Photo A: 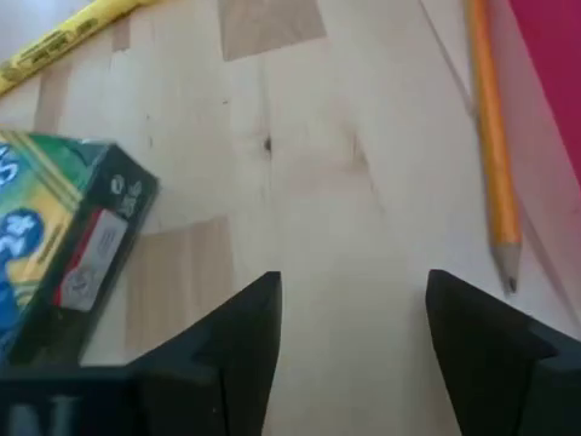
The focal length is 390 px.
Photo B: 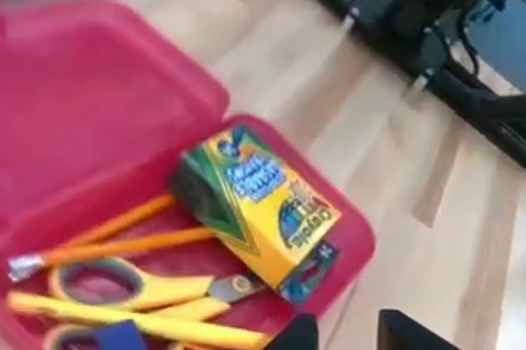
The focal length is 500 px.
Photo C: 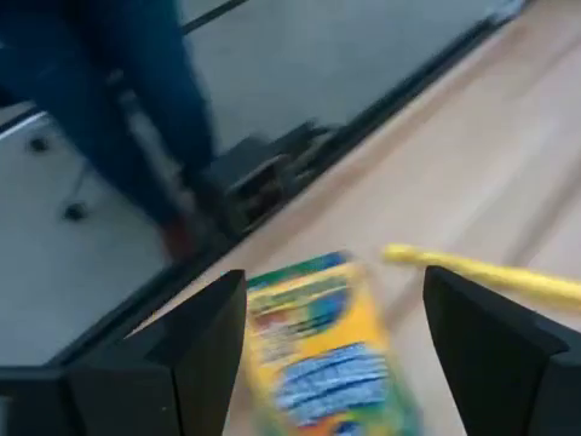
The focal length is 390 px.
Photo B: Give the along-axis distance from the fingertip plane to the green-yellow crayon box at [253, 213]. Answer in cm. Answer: Approx. 19.6 centimetres.
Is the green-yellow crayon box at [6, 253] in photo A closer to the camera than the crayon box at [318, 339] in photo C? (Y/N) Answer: Y.
